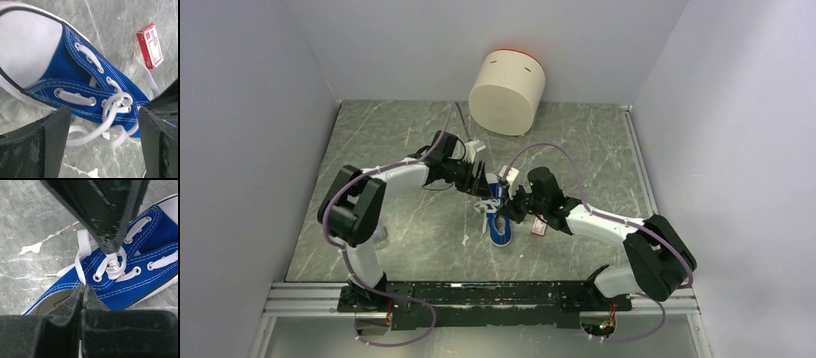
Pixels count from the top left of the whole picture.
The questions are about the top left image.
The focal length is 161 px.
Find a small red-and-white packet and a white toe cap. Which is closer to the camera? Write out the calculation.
Small red-and-white packet: at (150, 45), depth ≈ 27.6 cm
White toe cap: at (16, 48), depth ≈ 12.0 cm
Comparison: 12.0 < 27.6
Closer to the camera: white toe cap
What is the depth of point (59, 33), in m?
0.144
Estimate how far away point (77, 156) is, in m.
0.217
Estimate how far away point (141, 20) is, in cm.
27.6
